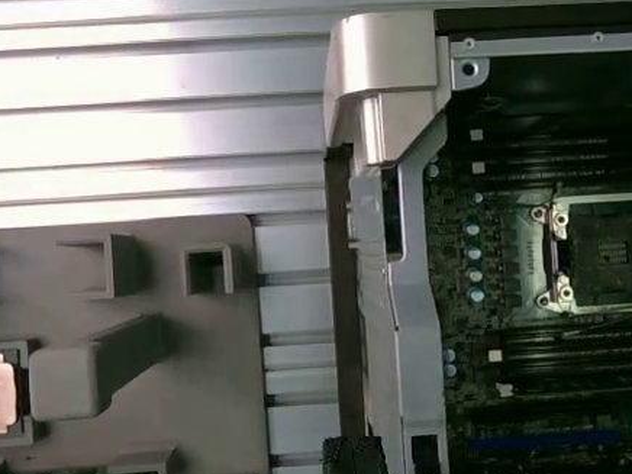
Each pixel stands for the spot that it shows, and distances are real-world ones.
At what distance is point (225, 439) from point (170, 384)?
50 mm

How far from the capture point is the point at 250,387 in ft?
1.223

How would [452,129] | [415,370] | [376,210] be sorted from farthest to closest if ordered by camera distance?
[452,129], [376,210], [415,370]

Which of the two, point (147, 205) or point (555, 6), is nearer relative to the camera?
point (555, 6)

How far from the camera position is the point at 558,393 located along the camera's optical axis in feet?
1.182

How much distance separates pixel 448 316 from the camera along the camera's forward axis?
36.3 cm

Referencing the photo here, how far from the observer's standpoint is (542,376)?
0.360m

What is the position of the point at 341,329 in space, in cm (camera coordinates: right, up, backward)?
(1.6, -5.8, -36.3)

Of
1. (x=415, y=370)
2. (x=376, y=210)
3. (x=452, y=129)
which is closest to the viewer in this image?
(x=415, y=370)

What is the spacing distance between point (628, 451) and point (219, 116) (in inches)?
12.79

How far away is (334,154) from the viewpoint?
34.9 centimetres

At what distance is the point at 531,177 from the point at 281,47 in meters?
0.184

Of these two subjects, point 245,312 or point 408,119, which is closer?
point 408,119

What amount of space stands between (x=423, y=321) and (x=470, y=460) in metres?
0.177

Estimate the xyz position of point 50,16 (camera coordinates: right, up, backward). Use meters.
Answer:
(-0.179, 0.148, -0.383)

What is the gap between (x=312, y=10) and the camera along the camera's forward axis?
386mm

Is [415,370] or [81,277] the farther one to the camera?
[81,277]

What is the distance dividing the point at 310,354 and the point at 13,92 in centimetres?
26.4

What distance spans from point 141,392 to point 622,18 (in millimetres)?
332

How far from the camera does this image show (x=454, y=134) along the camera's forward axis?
0.362 metres

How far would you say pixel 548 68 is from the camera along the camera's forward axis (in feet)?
0.794

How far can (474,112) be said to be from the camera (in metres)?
0.352

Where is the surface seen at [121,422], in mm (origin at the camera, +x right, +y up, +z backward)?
(-126, -120, -370)
